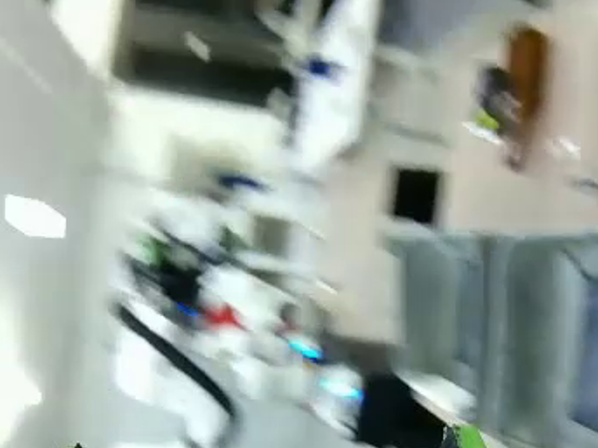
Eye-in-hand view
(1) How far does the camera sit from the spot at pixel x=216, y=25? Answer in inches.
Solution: around 236.8in
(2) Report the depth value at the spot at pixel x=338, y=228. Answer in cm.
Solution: around 239.3cm
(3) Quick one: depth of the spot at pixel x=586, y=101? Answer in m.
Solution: around 0.694m
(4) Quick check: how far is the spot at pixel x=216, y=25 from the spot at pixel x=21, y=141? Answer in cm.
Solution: around 273.1cm
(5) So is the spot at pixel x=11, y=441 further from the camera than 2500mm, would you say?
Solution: yes
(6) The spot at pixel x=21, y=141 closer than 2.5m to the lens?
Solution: no
